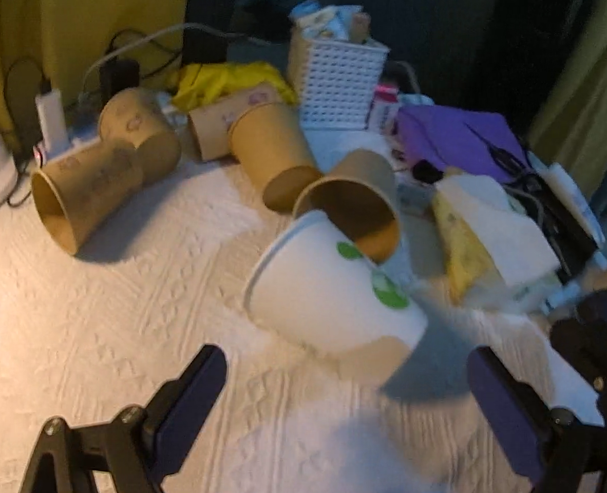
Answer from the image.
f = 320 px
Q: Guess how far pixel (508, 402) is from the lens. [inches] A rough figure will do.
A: 3 inches
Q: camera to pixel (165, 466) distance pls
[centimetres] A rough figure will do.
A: 6 centimetres
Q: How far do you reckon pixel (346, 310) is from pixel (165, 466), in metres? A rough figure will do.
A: 0.10 metres
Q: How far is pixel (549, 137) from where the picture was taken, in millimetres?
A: 672 millimetres
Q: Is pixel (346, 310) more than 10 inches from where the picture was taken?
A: no
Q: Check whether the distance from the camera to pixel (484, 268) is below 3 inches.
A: no
